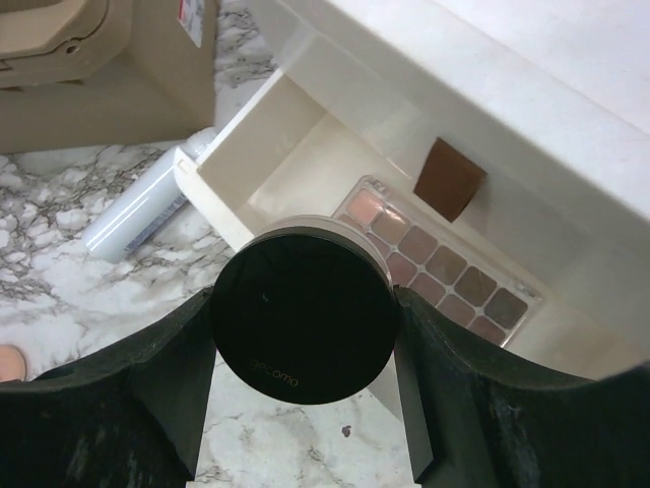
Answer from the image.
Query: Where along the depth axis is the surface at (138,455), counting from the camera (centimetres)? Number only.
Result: 7.8
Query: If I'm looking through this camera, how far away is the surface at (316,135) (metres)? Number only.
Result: 0.281
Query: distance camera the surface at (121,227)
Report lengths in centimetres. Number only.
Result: 35.7
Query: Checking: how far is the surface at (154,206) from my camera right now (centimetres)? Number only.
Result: 35.9
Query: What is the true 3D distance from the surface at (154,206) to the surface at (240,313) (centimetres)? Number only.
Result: 27.0
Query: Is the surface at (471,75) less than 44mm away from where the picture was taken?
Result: no
